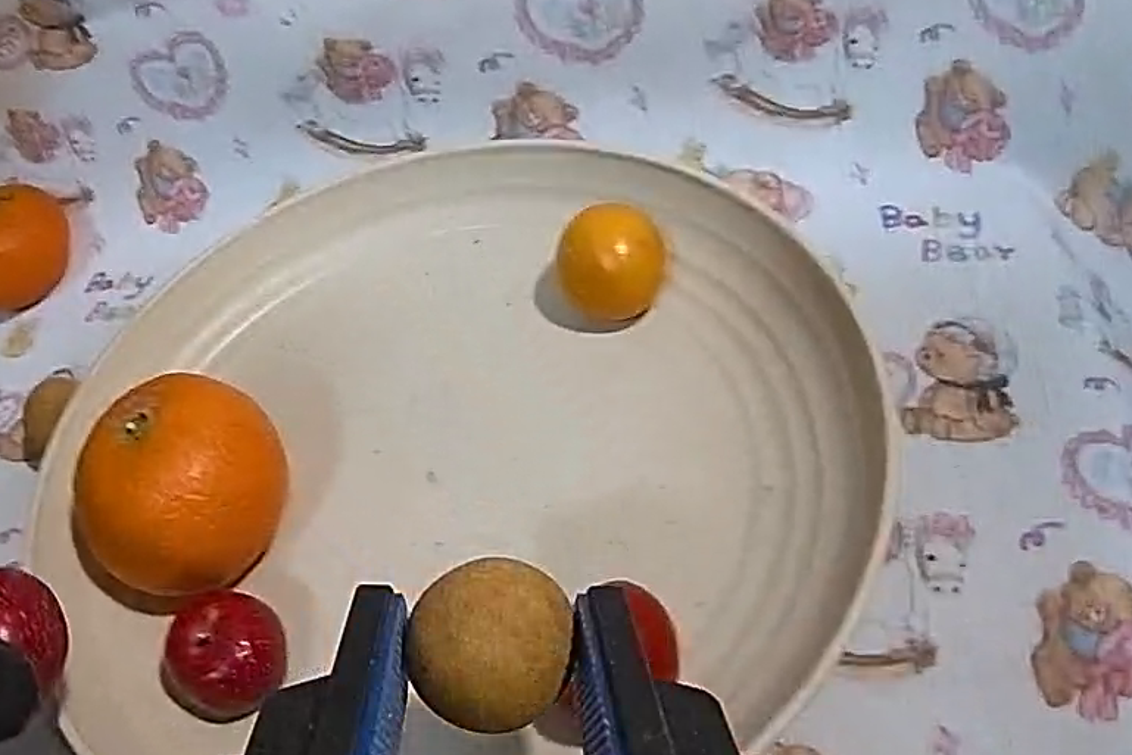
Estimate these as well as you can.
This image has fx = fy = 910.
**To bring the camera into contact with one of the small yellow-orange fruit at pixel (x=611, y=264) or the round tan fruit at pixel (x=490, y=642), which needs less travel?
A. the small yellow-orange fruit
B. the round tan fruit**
B

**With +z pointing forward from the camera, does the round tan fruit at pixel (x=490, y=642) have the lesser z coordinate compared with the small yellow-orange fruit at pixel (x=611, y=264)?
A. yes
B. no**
A

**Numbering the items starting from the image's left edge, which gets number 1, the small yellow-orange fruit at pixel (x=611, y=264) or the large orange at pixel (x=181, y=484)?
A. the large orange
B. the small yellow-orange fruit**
A

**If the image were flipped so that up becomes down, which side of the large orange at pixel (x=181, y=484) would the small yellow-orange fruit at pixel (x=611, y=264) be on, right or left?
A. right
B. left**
A

